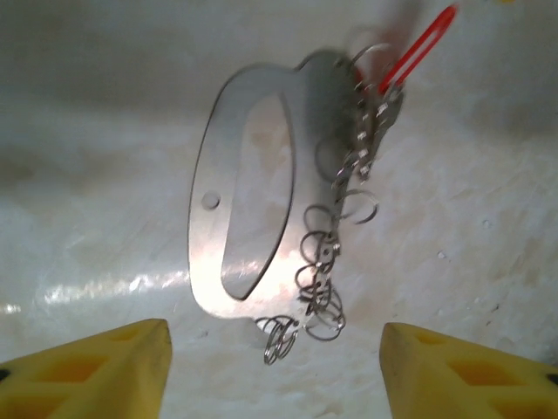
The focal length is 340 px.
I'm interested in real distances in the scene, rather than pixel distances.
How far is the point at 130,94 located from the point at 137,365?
0.322ft

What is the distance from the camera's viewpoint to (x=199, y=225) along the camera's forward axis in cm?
15.7

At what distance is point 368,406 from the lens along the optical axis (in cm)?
26.7

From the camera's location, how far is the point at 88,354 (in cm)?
7.2

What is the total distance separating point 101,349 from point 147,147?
0.280 ft

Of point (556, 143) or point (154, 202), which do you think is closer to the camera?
point (154, 202)

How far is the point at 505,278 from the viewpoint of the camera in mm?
307

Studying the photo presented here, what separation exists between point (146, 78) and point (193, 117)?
0.075 feet

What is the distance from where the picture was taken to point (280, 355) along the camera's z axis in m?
0.205

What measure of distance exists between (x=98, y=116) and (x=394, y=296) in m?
0.211

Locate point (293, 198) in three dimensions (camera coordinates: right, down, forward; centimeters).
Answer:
(1.0, -0.7, 17.6)

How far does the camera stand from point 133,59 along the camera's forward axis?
0.126 m

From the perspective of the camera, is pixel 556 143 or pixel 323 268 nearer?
pixel 323 268

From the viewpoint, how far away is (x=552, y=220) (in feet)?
1.035

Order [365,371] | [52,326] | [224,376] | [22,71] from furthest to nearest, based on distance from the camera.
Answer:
[365,371] > [224,376] > [52,326] > [22,71]

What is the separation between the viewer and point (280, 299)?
0.192 m

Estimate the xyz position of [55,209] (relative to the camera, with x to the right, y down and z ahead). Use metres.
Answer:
(-0.082, -0.001, 0.129)
